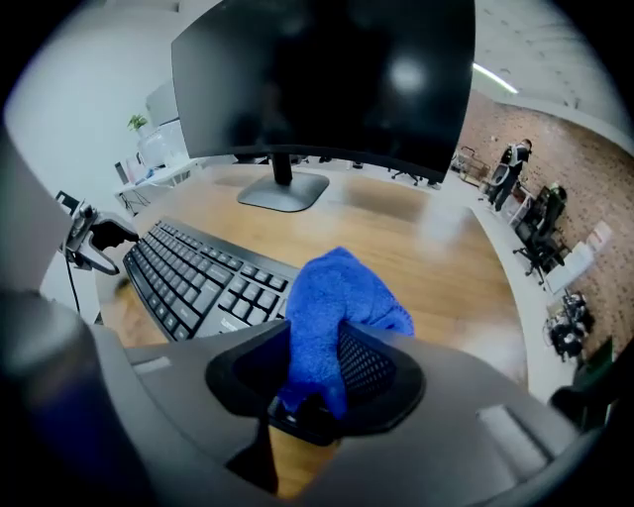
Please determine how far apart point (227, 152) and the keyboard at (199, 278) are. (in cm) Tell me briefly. The 3D distance between point (227, 152) and the keyboard at (199, 278) comes to 29.3 centimeters.
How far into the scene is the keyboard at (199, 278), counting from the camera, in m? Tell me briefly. The distance between the lens and the keyboard at (199, 278) is 0.149 meters.
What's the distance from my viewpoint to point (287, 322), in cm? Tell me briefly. Point (287, 322) sits 9.8 centimeters from the camera.
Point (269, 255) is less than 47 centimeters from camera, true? yep
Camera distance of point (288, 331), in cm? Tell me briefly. The distance between the lens and point (288, 331) is 9.4 centimeters.
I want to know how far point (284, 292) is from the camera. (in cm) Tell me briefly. The range from the camera to point (284, 292) is 14.4 centimeters.
